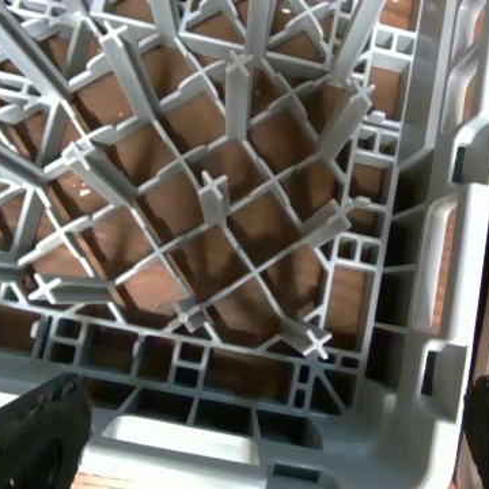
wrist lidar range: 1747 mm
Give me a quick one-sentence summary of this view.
A close-up looking down into a grey plastic rack with a diagonal grid and upright posts, with dark gripper parts at the edges.

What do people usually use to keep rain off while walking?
An umbrella or raincoat

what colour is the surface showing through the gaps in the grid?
It's brown.

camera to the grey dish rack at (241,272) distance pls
0.261 meters

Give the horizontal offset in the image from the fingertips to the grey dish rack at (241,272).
0.018 meters to the left

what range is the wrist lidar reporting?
The wrist lidar reports 1747 mm.

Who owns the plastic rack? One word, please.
Unknown

